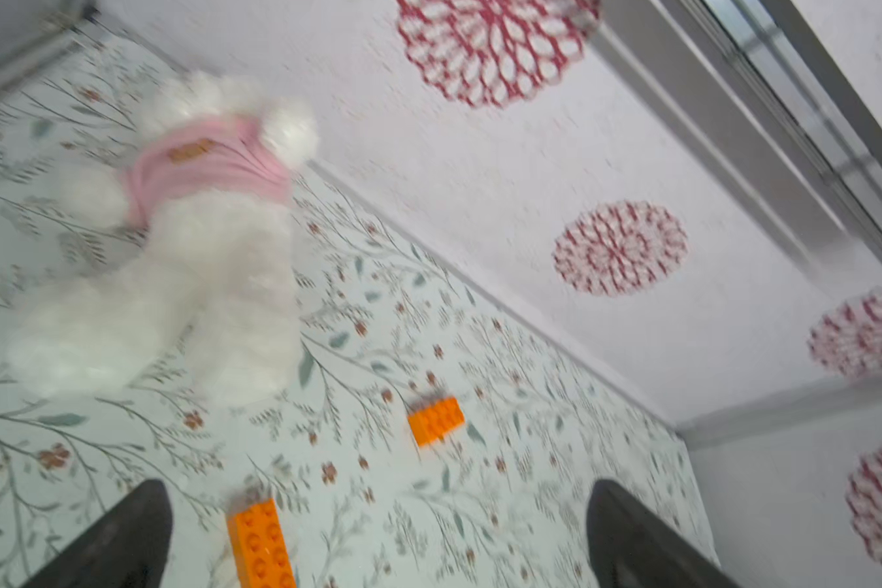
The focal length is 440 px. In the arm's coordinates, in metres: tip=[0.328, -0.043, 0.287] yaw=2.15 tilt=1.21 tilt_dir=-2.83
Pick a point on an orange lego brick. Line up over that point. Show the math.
Orange lego brick: at (268, 585)
Where the gripper would land: (125, 577)
Error right in the image ≈ 0.092 m
Error up in the image ≈ -0.003 m
Image right, in the arm's axes = (cos(yaw), sin(yaw)) = (cos(2.15), sin(2.15)) = (-0.547, 0.837)
Image up, in the arm's axes = (-sin(yaw), cos(yaw)) = (-0.837, -0.547)
Move = error right · image right + error up · image up = 0.092 · (-0.547, 0.837) + (-0.003) · (-0.837, -0.547) = (-0.048, 0.079) m
New position = tip + move = (0.328, -0.043) + (-0.048, 0.079) = (0.280, 0.036) m
Length of the move = √((-0.048)² + 0.079²) = 0.092 m
Already lined up (within 0.02 m)? 0.092 ≥ 0.02, so no
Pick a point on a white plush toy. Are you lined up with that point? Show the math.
White plush toy: at (203, 187)
Where the gripper would land: (125, 577)
Error right in the image ≈ -0.036 m (measured parallel to the ground, though from here the point appears right of the landing spot)
Error up in the image ≈ 0.236 m
Image right, in the arm's axes = (cos(yaw), sin(yaw)) = (cos(2.15), sin(2.15)) = (-0.547, 0.837)
Image up, in the arm's axes = (-sin(yaw), cos(yaw)) = (-0.837, -0.547)
Move = error right · image right + error up · image up = -0.036 · (-0.547, 0.837) + 0.236 · (-0.837, -0.547) = (-0.178, -0.159) m
New position = tip + move = (0.328, -0.043) + (-0.178, -0.159) = (0.150, -0.202) m
Length of the move = √((-0.178)² + (-0.159)²) = 0.239 m
Lined up (within 0.02 m)? 0.239 ≥ 0.02, so no
